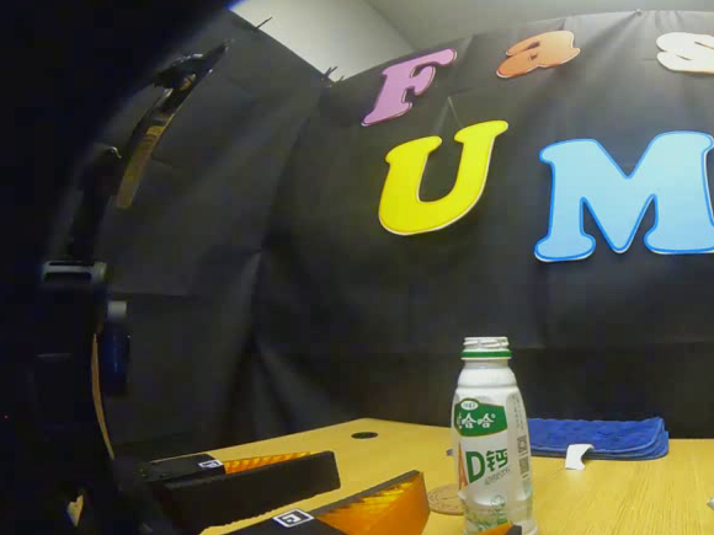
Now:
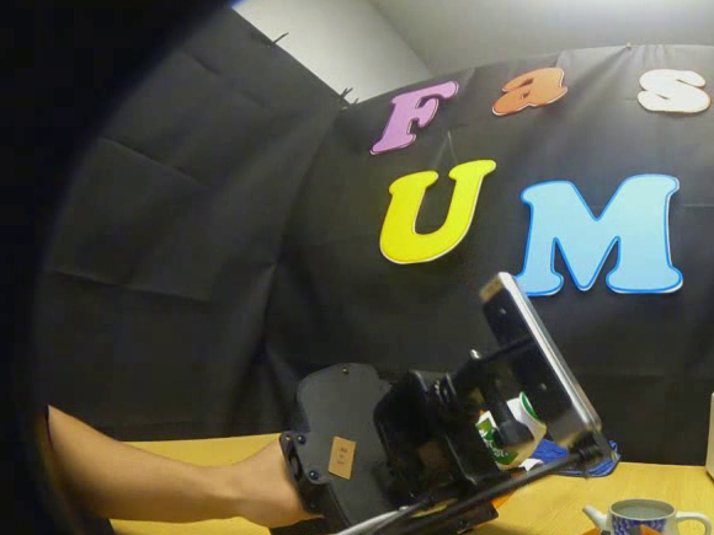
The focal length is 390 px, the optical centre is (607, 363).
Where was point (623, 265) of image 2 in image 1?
[662, 224]
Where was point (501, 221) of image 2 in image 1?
[518, 184]
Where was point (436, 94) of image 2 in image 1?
[432, 61]
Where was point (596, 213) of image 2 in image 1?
[626, 171]
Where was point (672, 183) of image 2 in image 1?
[707, 140]
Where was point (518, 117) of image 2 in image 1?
[527, 79]
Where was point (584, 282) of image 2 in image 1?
[619, 243]
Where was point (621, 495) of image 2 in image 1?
[693, 476]
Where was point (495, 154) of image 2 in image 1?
[505, 115]
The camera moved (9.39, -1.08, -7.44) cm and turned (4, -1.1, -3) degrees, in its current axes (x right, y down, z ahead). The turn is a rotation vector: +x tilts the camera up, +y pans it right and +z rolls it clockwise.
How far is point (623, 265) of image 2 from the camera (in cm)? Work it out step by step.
Match in image 1: (662, 224)
Lens distortion: too large to triangulate
Depth ≈ 75.8 cm
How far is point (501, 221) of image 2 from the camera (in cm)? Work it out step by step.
Match in image 1: (518, 184)
Lens distortion: too large to triangulate
Depth ≈ 80.4 cm
